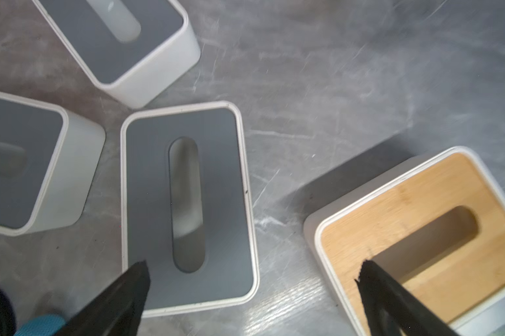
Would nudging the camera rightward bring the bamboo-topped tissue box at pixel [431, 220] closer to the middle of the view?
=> yes
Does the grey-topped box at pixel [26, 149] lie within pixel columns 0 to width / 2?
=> yes
